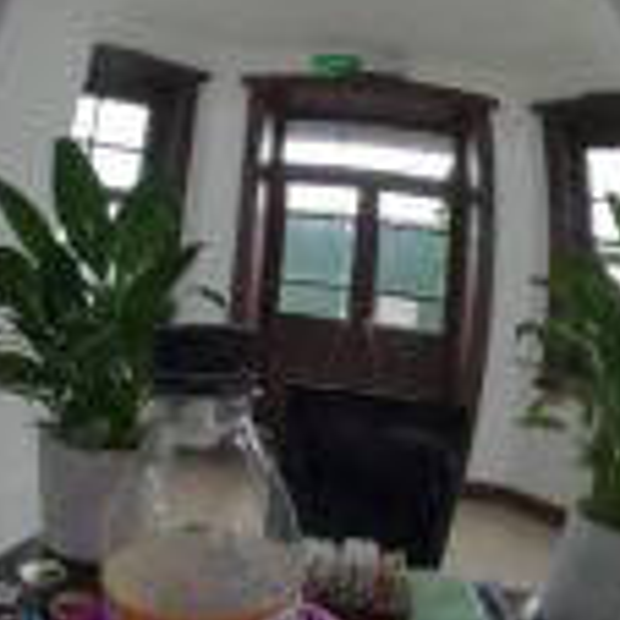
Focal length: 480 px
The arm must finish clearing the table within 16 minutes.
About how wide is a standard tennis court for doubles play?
A doubles tennis court is about 11 metres (36 feet) wide.
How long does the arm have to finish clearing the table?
It has 16 minutes to finish clearing the table.
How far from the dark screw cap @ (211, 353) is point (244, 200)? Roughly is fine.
approx. 3.4m
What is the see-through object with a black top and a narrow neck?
It is a clear bottle.
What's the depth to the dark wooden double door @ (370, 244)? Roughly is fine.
approx. 3.6m
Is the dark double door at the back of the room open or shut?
The double door is shut.
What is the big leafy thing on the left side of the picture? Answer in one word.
Plant
